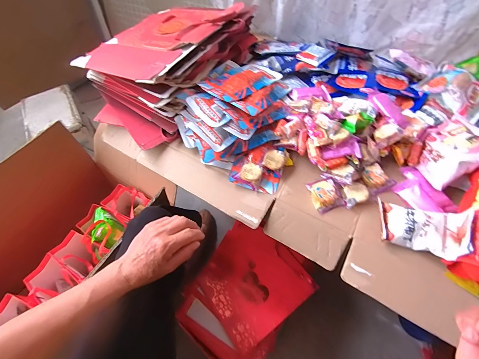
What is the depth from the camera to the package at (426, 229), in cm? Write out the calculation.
Opposite edges: (381, 225), (472, 237)
Actual size across the line of sight ≈ 14.2 cm
Apparent size = √((472 - 381)² + (237 - 225)²) = 92 px
Focal length ≈ 240 px
Distance from the camera = focal length × actual size / apparent size = 240 × 14.2 / 92 = 37.0 cm
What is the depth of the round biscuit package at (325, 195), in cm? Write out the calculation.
Opposite edges: (319, 179), (330, 209)
Actual size across the line of sight ≈ 5.9 cm
Apparent size = √((330 - 319)² + (209 - 179)²) = 32 px
Distance from the camera = focal length × actual size / apparent size = 240 × 5.9 / 32 = 44.2 cm
